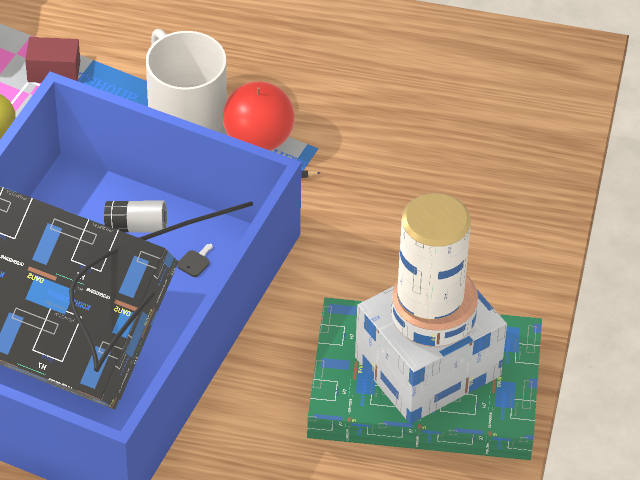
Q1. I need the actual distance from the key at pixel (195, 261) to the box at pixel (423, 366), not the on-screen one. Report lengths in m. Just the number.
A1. 0.34

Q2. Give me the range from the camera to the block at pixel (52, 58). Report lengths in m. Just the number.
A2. 3.00

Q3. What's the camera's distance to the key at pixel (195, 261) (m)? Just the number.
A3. 2.86

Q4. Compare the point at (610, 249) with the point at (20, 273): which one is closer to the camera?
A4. point at (20, 273)

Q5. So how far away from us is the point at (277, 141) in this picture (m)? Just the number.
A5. 2.93

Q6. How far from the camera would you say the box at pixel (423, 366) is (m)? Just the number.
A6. 2.63

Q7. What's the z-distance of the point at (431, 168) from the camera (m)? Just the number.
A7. 2.96

